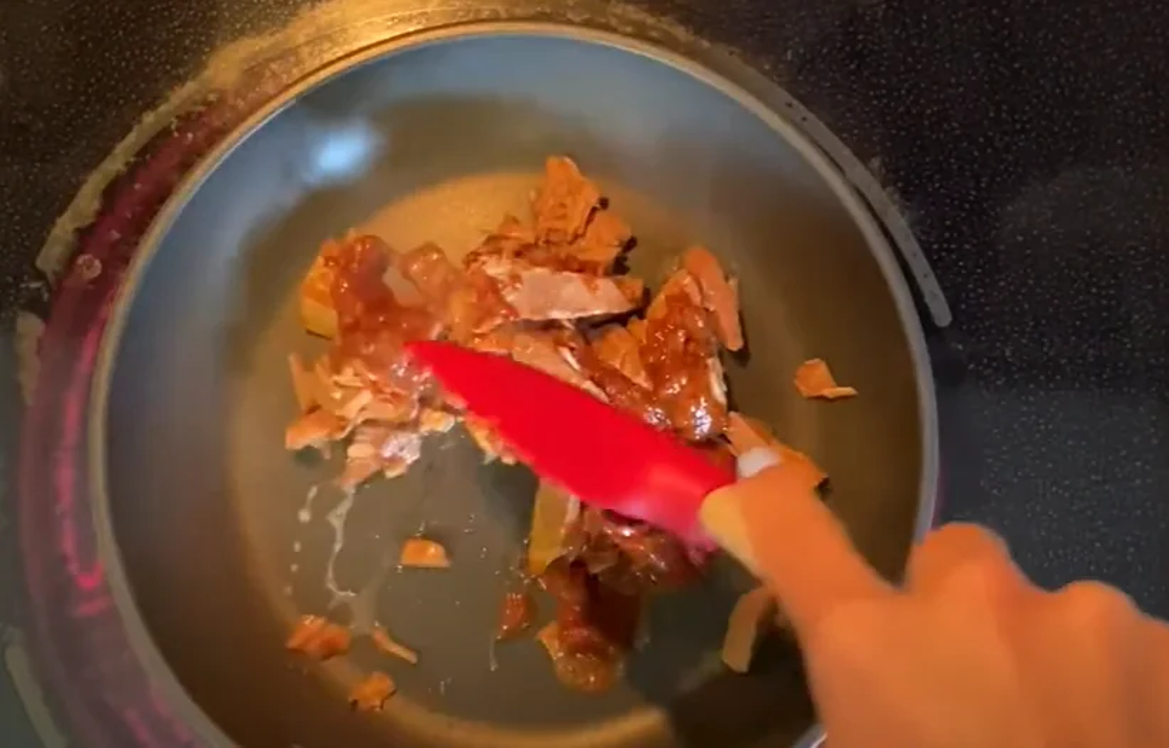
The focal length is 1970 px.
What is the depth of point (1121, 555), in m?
0.582
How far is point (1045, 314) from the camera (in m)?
0.594
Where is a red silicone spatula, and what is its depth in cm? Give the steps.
Location: (579, 438)
Opposite edges: (411, 344), (710, 543)
Span in the image = √((710 - 411)² + (543 - 344)²) = 359 px
Actual span ≈ 9.8 cm
Depth = focal length × actual span / span in the image = 1970 × 9.8 / 359 = 53.8 cm
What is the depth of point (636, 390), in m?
0.595
